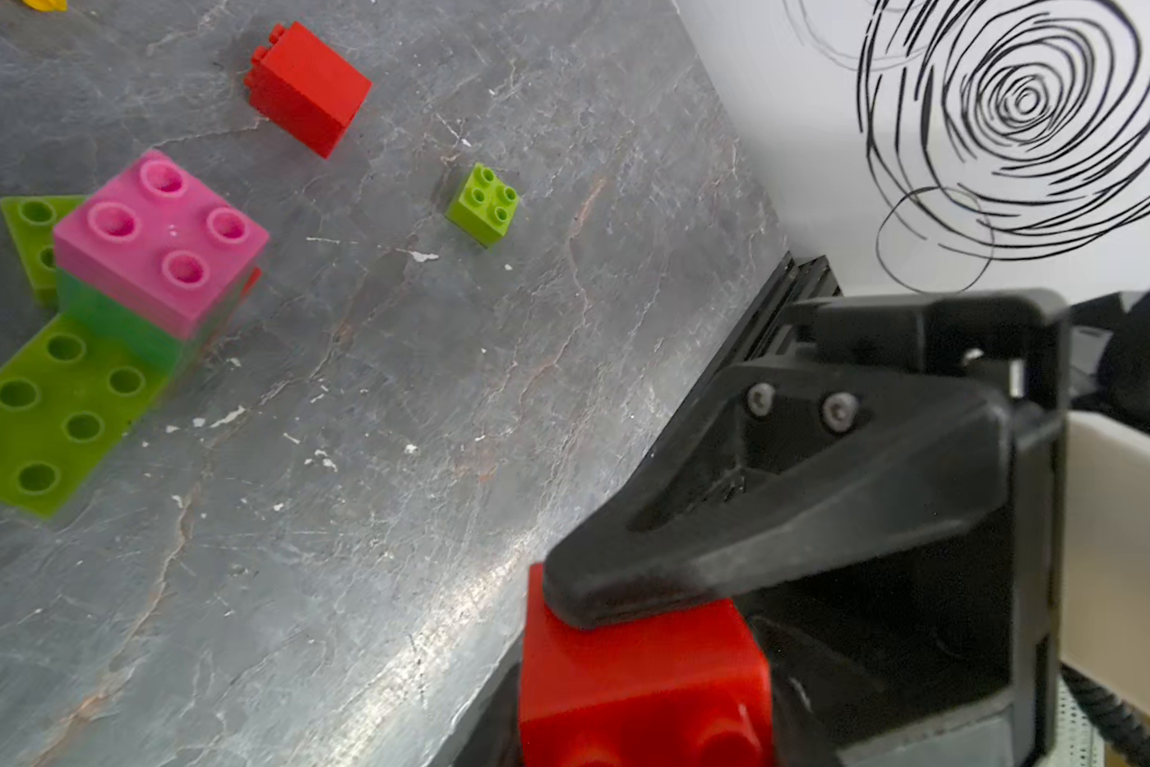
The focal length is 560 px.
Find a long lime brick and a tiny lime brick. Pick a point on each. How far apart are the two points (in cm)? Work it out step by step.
Long lime brick: at (20, 445), depth ~ 15.5 cm
Tiny lime brick: at (480, 211), depth ~ 32.7 cm
Gap across the image ~ 13.6 cm
Depth gap = 32.7 - 15.5 = 17.2 cm
Total distance = sqrt(gap across the image**2 + depth gap**2) = sqrt(13.6**2 + 17.2**2) = 21.9 cm
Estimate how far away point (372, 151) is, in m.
0.308
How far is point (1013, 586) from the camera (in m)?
0.104
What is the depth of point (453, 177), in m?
0.342
